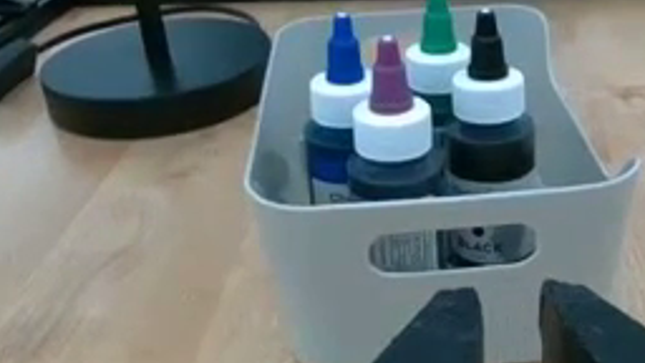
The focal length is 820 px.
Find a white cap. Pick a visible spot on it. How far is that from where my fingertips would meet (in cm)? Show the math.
Where the fingertips would meet: pixel (502, 304), depth ≈ 11.0 cm
White cap: pixel (490, 102), depth ≈ 30.1 cm
Ahead = object depth − fingertip depth = 30.1 − 11.0 = 19.1 cm
Right of the fingertips ≈ 1.3 cm
Down from the fingertips ≈ -4.1 cm
Distance = √(ahead² + right² + down²) = √(19.1² + 1.3² + (-4.1)²) = 19.6 cm
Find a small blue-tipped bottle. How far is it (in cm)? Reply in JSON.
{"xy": [338, 89], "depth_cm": 30.2}
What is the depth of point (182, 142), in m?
0.491
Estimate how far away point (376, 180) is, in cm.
28.3
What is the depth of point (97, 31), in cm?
64.8
